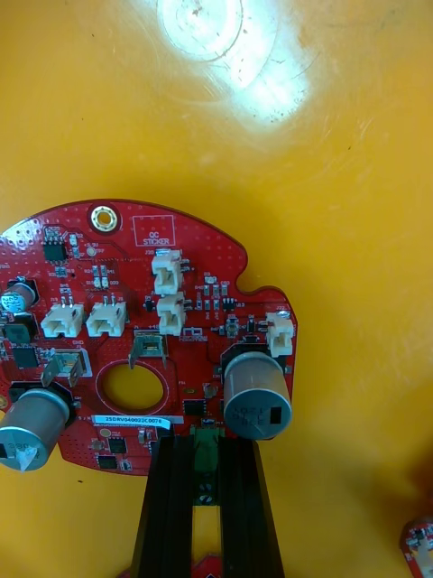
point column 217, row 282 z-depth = 0.08 m
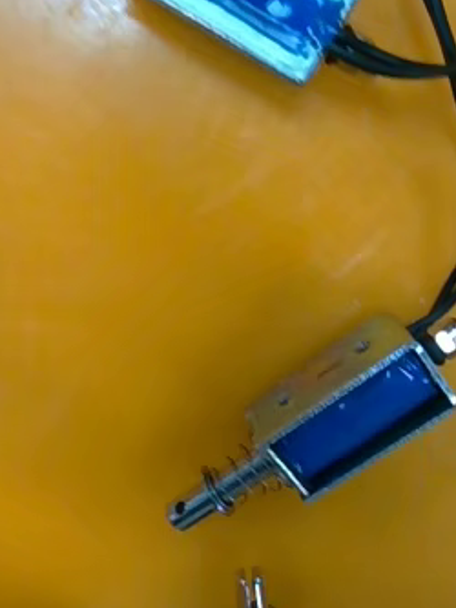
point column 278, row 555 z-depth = 0.14 m
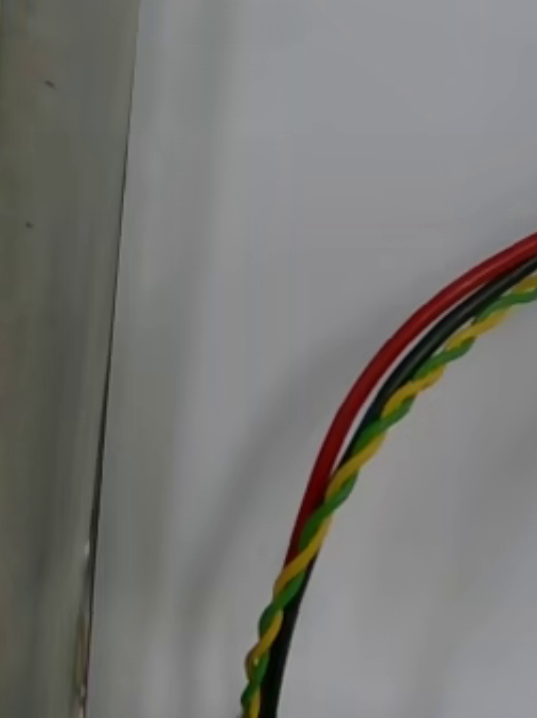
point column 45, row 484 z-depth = 0.10 m
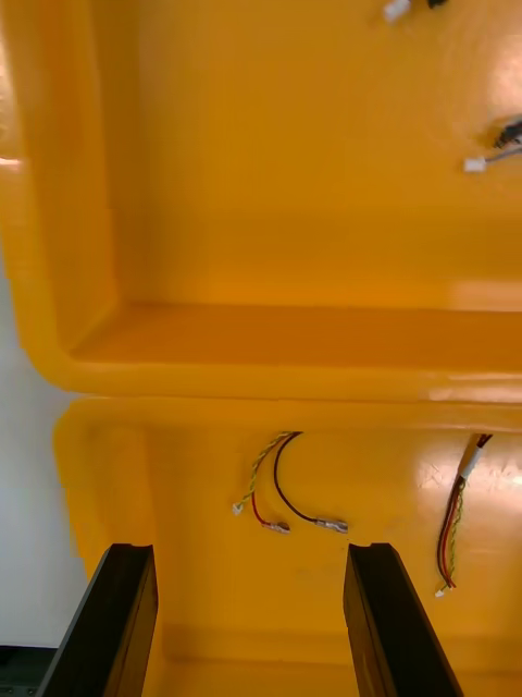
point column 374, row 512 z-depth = 0.28 m
